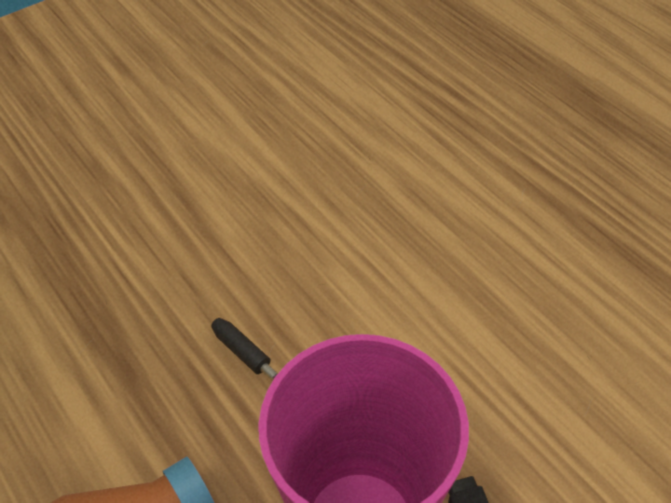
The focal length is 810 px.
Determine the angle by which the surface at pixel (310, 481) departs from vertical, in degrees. 6°.
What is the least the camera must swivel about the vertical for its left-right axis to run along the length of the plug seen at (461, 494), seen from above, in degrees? 74°.
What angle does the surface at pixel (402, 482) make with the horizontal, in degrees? 84°.
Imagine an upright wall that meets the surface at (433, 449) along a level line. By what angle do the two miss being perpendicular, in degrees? 84°.
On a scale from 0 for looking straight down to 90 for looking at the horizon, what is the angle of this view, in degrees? 39°.
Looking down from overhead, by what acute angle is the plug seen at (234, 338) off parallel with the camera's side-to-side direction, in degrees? 45°.
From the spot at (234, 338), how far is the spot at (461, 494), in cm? 15.1 cm.
